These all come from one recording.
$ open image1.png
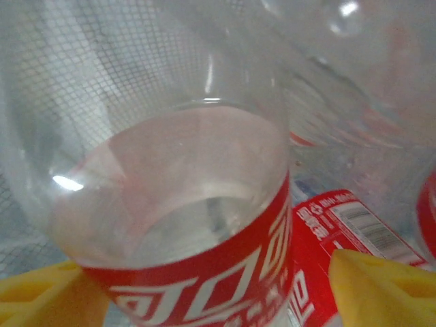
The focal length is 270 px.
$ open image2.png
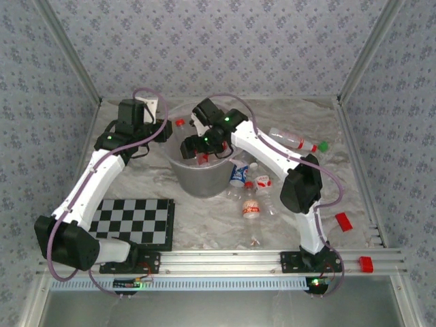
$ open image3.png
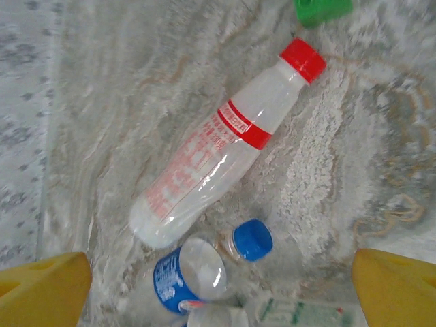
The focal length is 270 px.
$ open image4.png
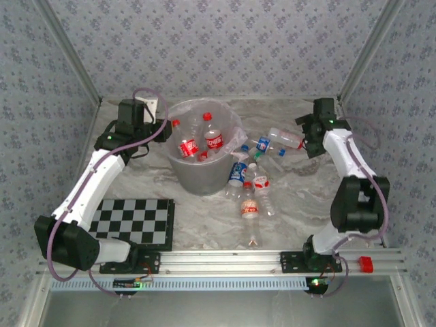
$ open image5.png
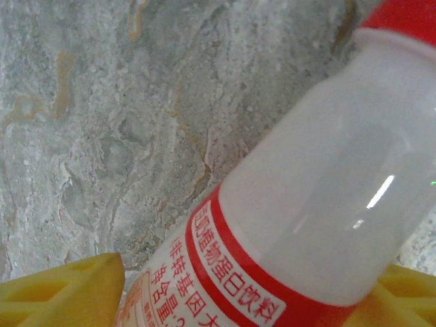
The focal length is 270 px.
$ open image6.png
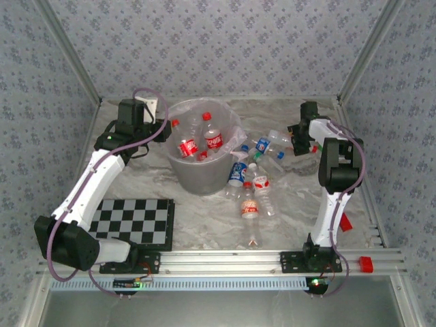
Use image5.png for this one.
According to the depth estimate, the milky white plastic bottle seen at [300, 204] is 47 millimetres from the camera.
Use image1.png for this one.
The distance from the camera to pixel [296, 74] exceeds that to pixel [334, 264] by 85 millimetres.
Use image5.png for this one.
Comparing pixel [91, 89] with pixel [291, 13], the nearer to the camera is pixel [291, 13].
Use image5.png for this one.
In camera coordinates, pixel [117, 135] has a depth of 108 millimetres.
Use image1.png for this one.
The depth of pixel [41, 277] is 73 millimetres.
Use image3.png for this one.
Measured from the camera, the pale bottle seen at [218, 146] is 189 millimetres away.
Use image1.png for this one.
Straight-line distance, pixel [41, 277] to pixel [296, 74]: 170 millimetres.
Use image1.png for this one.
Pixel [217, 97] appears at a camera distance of 187 millimetres.
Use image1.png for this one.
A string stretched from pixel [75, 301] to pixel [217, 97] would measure 148 millimetres.
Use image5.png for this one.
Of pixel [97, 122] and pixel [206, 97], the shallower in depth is pixel [206, 97].
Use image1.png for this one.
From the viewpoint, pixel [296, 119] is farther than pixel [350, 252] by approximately 92 millimetres.
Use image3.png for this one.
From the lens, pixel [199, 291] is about 224 millimetres away.
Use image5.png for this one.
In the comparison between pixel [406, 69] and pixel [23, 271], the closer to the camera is pixel [406, 69].
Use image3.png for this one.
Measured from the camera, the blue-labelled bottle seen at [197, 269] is 235 millimetres away.
